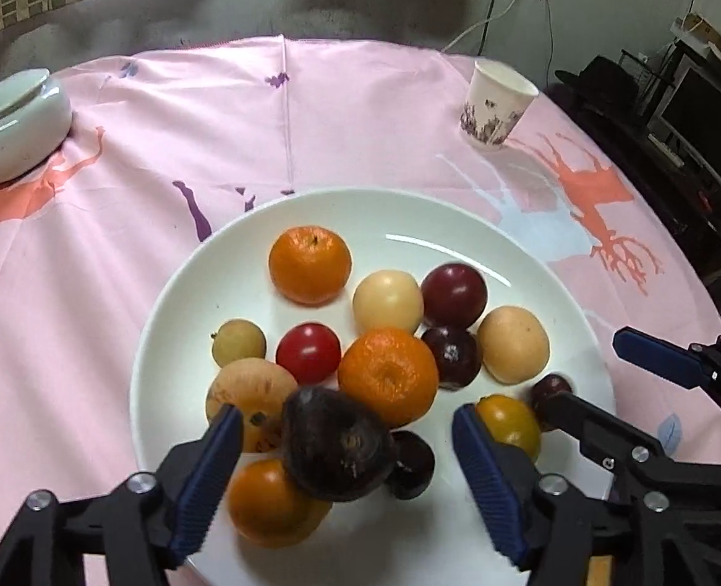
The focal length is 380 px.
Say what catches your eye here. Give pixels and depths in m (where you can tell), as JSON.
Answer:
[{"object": "lidded white jar", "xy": [16, 128]}, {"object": "paper cup", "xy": [495, 103], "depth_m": 0.322}, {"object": "white plate", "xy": [470, 227], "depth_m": 0.244}, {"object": "dark wrinkled passion fruit", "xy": [334, 450], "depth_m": 0.123}]

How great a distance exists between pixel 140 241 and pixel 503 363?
0.243 meters

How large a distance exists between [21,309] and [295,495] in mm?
219

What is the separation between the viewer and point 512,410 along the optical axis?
160mm

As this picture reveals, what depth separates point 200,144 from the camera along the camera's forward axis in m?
0.298

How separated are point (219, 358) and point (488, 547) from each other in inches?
6.38

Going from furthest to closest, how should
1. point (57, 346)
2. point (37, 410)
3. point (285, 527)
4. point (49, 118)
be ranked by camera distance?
point (49, 118), point (57, 346), point (37, 410), point (285, 527)

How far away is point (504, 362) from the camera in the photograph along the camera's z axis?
19.4 cm

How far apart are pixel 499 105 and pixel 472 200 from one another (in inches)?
4.46

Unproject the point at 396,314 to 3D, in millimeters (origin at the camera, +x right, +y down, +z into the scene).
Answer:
(17, 10, 185)

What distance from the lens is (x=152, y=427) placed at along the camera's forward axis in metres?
0.138

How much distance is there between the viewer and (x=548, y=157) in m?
0.377

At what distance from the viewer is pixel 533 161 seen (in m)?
0.366

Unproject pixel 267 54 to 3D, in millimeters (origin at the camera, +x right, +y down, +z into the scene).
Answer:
(-118, -313, 416)

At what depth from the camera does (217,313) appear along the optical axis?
7.53 inches

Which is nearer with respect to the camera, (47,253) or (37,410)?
(37,410)

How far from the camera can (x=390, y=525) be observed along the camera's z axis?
15.3cm

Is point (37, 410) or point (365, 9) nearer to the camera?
point (37, 410)
